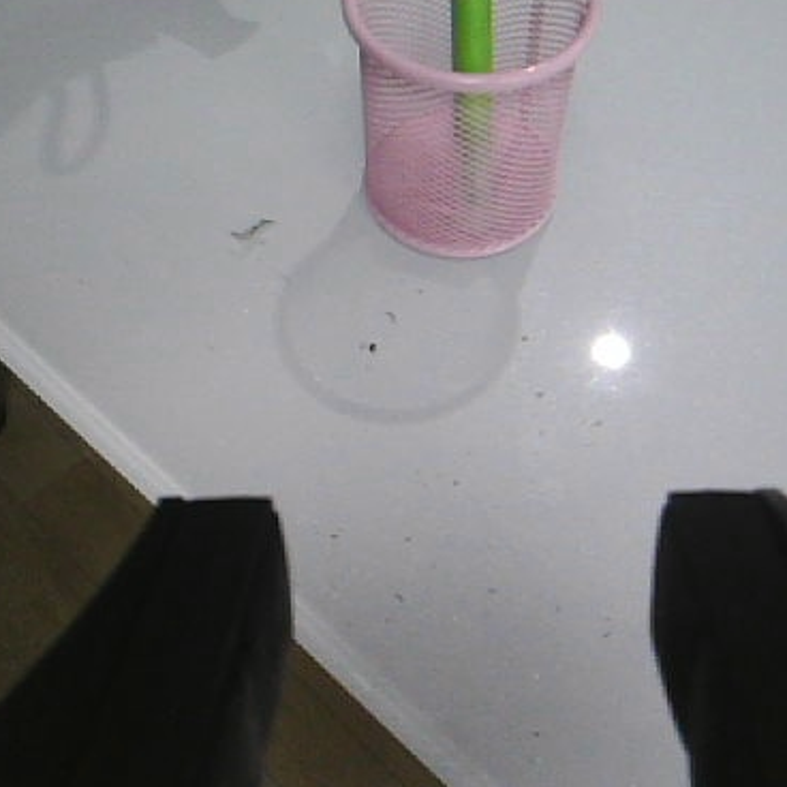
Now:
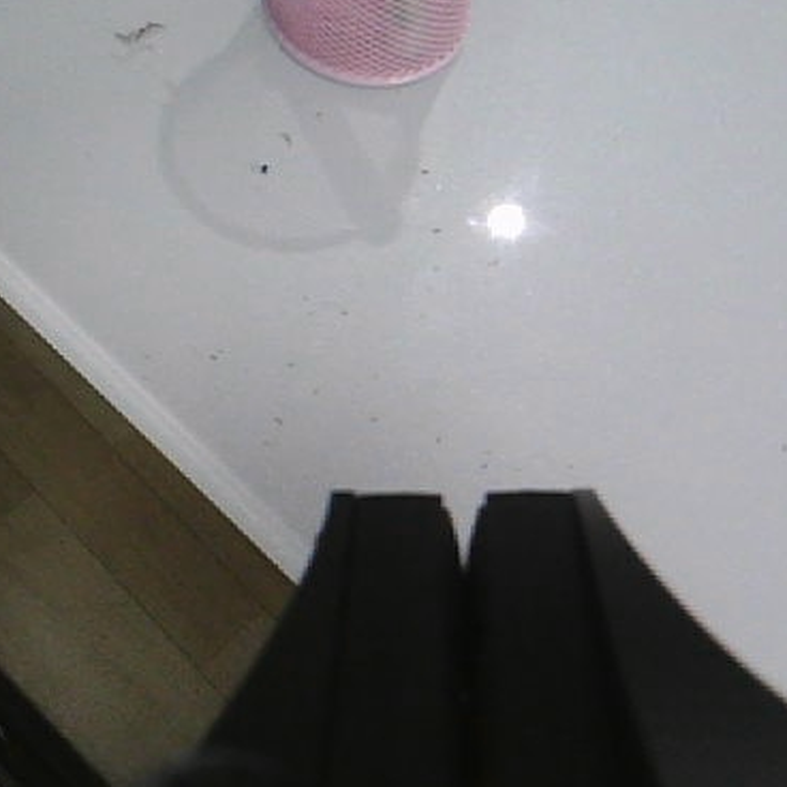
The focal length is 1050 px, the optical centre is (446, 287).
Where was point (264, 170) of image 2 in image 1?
[372, 347]
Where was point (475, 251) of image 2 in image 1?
[580, 412]
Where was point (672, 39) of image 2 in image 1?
[757, 188]
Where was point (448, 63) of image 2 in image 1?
[539, 230]
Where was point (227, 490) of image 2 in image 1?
[354, 670]
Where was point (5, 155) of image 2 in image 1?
[136, 352]
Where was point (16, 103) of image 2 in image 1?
[144, 303]
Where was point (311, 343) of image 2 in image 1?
[426, 515]
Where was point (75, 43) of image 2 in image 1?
[195, 243]
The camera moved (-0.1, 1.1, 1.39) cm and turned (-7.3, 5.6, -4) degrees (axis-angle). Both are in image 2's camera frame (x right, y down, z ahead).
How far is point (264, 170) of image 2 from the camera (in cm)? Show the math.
Match in image 1: (372, 347)
Lens distortion: small
With the camera's turn undone = (372, 347) rotated by (7.3, -5.6, 4) degrees = (268, 204)
Shift in y = 204 - 170 = 34 px
Pixels from centre = 204 - 287 = -83 px
Depth = (focal length * move down - pixels from centre * move ahead) / shift = (1050 * 1.1 - (-83) * 1.39) / 34 = (1155 - (-115.37)) / 34 = 1270.37 / 34 = 37.4 cm
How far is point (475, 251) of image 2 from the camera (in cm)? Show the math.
Match in image 1: (580, 412)
Lens distortion: small
With the camera's turn undone = (580, 412) rotated by (7.3, -5.6, 4) degrees = (472, 283)
Shift in y = 283 - 251 = 32 px
Pixels from centre = 283 - 287 = -4 px
Depth = (focal length * move down - pixels from centre * move ahead) / shift = (1050 * 1.1 - (-4) * 1.39) / 32 = (1155 - (-5.56)) / 32 = 1160.56 / 32 = 36.3 cm
